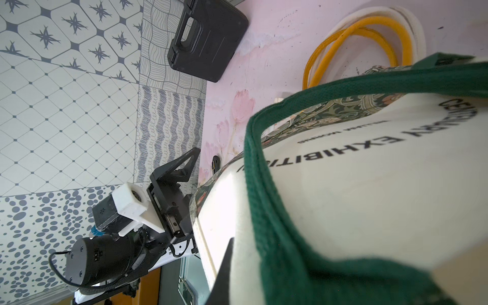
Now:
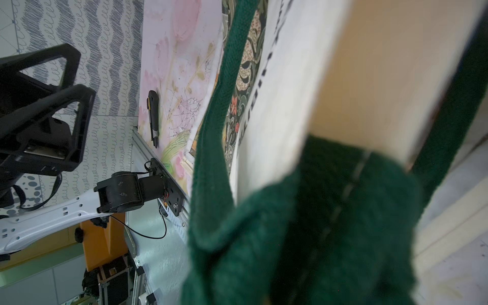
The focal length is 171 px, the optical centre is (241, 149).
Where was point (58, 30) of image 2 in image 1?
[156, 126]
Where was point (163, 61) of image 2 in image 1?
[224, 135]
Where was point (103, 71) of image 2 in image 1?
[177, 146]
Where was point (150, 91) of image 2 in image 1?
[214, 156]
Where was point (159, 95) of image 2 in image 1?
[221, 157]
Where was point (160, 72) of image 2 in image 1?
[221, 142]
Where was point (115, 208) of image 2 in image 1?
hidden
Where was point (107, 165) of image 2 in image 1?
hidden
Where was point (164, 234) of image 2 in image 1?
hidden
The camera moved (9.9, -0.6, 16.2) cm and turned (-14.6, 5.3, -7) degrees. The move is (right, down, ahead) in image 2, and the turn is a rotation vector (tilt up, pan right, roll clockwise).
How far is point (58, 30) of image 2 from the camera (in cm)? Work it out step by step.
Same point in image 1: (156, 126)
Lens distortion: small, but non-square pixels can throw off triangulation
Depth ≈ 44.3 cm
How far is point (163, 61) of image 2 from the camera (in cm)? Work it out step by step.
Same point in image 1: (224, 135)
Lens distortion: small, but non-square pixels can throw off triangulation
Depth ≈ 45.9 cm
